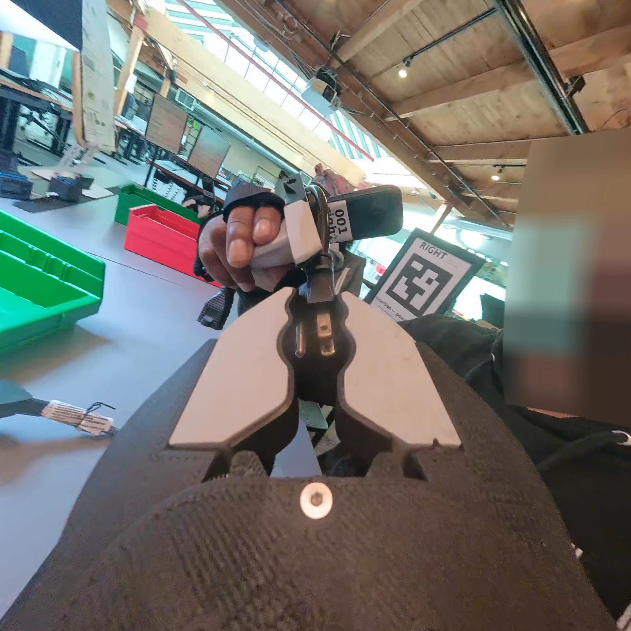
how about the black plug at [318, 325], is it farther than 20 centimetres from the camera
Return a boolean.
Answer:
false
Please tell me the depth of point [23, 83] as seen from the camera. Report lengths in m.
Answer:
~2.395 metres
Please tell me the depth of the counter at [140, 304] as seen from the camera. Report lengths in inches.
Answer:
~20.8 inches
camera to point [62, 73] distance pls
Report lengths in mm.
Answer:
~4227 millimetres
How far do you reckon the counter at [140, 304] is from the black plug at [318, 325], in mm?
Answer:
~528 millimetres
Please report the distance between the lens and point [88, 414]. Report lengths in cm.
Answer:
~27.8 centimetres
